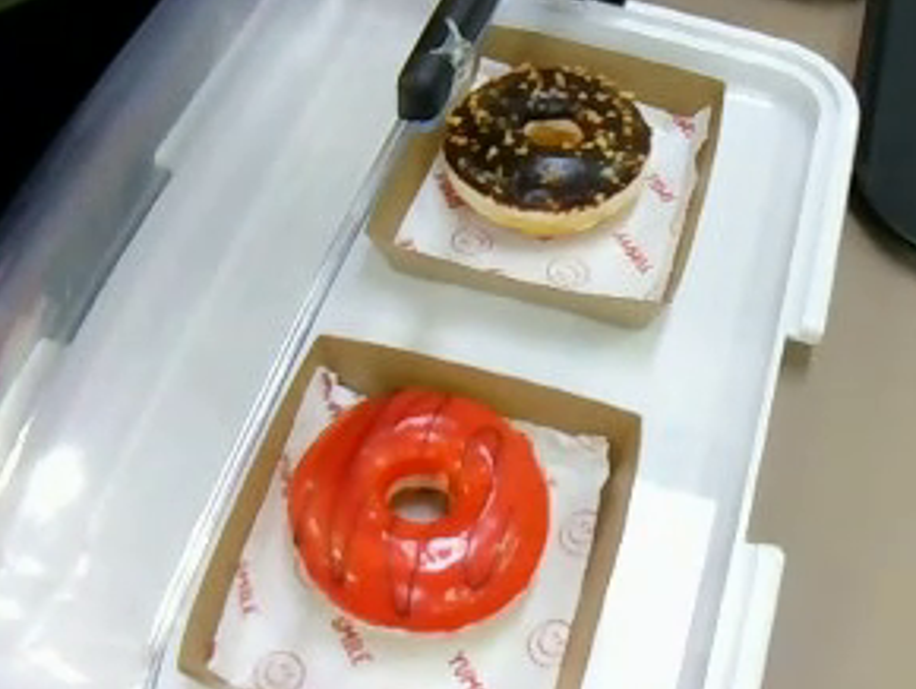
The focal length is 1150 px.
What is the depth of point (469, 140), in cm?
49.7
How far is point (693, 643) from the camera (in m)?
0.40
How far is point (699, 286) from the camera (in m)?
0.50
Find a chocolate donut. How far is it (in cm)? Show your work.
Location: (548, 143)
Endpoints: (443, 151), (649, 151)
Span in pixels = 649 − 443 = 206 px
Real span ≈ 9.1 cm
Distance = focal length × real span / span in pixels = 1150 × 9.1 / 206 = 50.8 cm
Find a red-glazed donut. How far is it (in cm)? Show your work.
Location: (443, 573)
Endpoints: (289, 510), (548, 510)
Span in pixels = 548 − 289 = 259 px
Real span ≈ 9.1 cm
Distance = focal length × real span / span in pixels = 1150 × 9.1 / 259 = 40.4 cm
